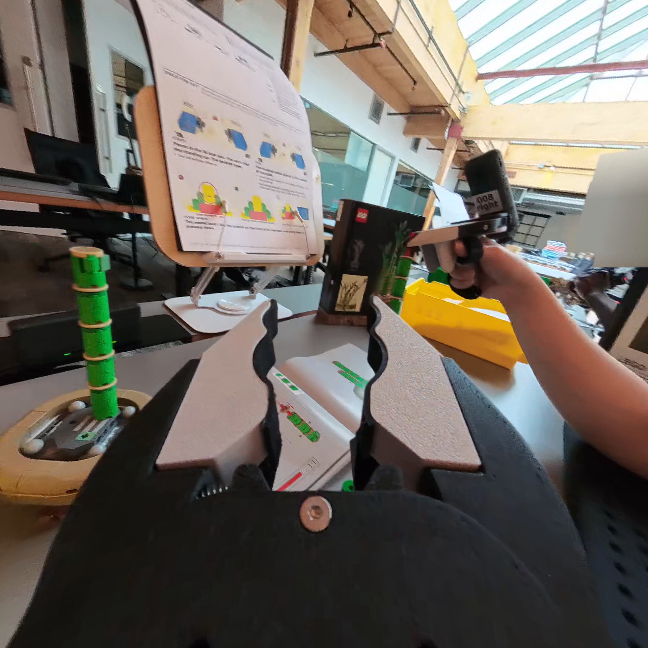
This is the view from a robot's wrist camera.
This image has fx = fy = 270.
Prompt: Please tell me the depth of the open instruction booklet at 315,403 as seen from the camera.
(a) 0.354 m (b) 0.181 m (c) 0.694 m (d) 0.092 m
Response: a

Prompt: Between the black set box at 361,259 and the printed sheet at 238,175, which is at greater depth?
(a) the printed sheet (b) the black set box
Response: b

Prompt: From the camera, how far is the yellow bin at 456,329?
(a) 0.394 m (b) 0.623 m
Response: b

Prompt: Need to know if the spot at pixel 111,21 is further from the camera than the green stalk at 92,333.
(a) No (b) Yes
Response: b

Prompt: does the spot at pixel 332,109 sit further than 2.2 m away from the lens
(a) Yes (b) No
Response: a

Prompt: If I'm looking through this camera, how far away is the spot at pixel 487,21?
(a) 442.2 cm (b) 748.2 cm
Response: a

